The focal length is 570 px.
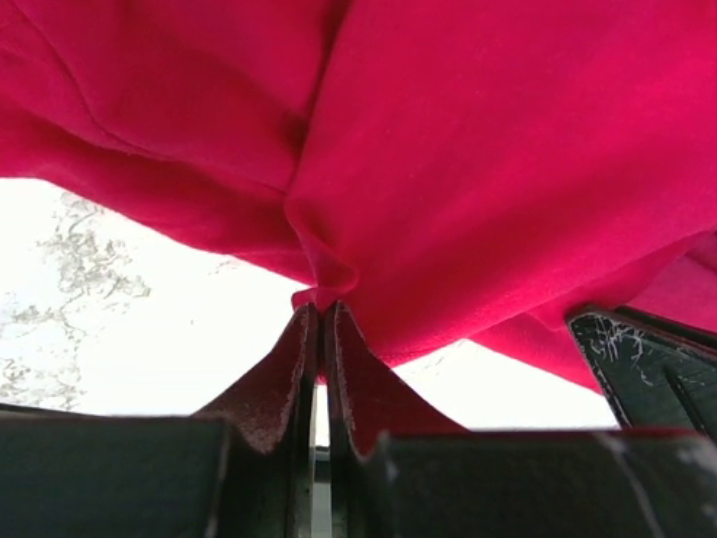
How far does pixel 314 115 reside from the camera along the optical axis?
0.128 m

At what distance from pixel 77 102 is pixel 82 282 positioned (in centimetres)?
7.7

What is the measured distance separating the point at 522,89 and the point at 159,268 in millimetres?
113

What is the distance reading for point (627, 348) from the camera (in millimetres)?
222

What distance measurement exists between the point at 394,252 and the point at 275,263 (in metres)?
0.035

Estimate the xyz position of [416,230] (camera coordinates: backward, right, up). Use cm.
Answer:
(-16.2, 1.6, 1.1)

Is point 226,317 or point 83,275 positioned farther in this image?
point 226,317

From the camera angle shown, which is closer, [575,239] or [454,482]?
[454,482]

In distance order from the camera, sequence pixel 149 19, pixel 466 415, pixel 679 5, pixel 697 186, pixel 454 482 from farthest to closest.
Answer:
pixel 466 415 > pixel 697 186 > pixel 679 5 > pixel 149 19 > pixel 454 482

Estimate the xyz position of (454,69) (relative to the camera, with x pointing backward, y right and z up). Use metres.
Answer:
(-0.134, 0.023, 0.047)

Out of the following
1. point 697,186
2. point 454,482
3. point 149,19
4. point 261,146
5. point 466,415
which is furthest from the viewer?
point 466,415

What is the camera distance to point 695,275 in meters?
0.290

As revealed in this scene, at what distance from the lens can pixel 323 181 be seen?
0.140m

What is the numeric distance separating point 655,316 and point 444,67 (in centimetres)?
15.3

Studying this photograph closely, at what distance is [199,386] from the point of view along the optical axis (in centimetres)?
22.1

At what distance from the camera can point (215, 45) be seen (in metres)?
0.107

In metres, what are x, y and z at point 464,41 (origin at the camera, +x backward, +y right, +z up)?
(-0.130, 0.024, 0.052)

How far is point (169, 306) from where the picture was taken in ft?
0.591

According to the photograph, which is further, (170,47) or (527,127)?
(527,127)

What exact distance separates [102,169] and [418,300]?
0.095 meters

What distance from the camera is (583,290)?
22.4cm

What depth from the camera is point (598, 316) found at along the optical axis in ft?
0.746

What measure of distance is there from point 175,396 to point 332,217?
11.6 cm
